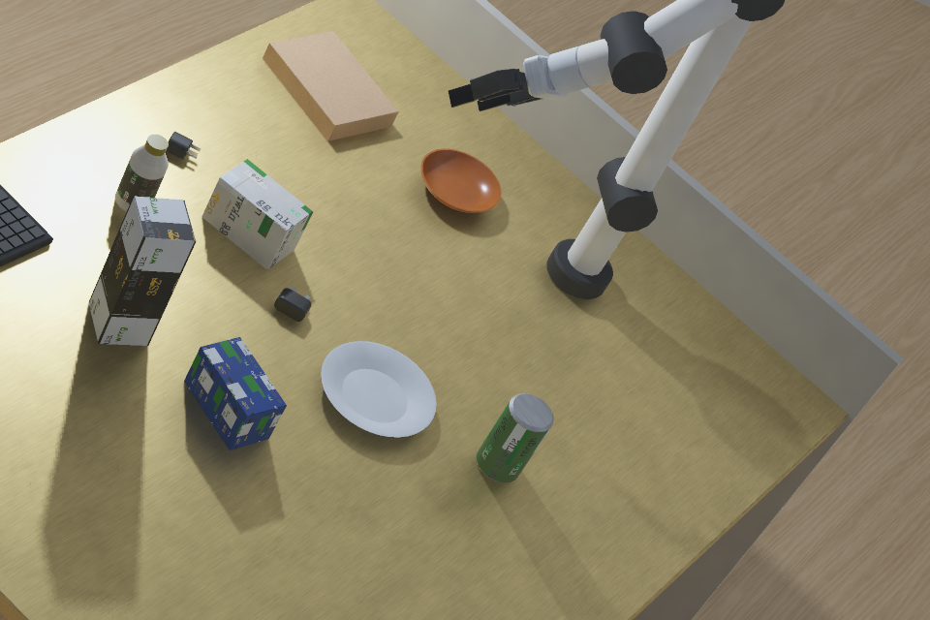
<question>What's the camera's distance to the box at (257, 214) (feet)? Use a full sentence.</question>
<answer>The distance between the lens and the box at (257, 214) is 10.1 ft.</answer>
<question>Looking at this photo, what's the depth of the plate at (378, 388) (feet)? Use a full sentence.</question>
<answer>Along the camera's viewing axis, the plate at (378, 388) is 10.0 ft out.</answer>
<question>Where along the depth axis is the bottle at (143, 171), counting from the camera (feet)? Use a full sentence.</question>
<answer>From where the picture was taken, the bottle at (143, 171) is about 10.0 ft away.</answer>
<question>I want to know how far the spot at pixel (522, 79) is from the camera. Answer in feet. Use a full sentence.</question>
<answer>The camera is separated from the spot at pixel (522, 79) by 9.8 ft.</answer>
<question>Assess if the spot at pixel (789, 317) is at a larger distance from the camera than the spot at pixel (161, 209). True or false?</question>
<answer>True</answer>
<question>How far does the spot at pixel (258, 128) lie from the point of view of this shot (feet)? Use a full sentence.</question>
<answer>The spot at pixel (258, 128) lies at roughly 10.9 ft from the camera.</answer>
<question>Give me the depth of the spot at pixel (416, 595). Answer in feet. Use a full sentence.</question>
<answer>In camera coordinates, the spot at pixel (416, 595) has a depth of 9.3 ft.</answer>
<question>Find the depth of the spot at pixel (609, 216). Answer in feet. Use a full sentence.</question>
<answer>The spot at pixel (609, 216) is at a depth of 10.6 ft.</answer>
